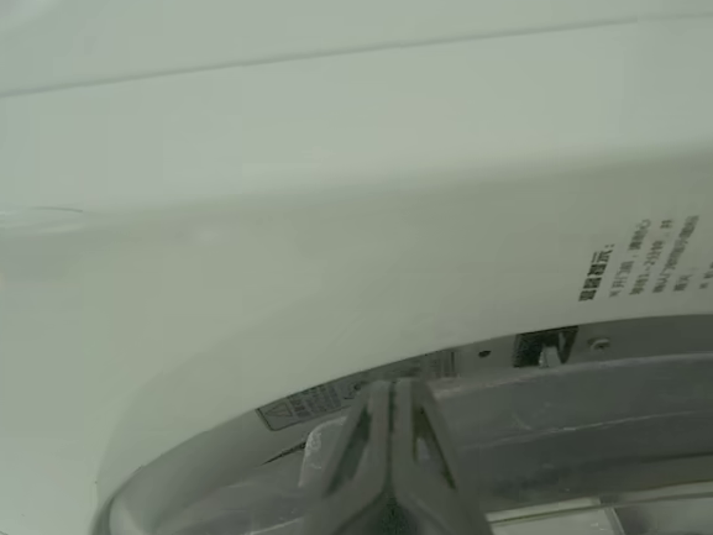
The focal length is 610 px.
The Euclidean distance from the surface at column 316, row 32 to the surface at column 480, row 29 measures 3.5 centimetres.
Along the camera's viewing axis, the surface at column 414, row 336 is 16.1 centimetres out.
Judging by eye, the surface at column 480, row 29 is 13.4 centimetres from the camera.
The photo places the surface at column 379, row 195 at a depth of 12.5 centimetres.
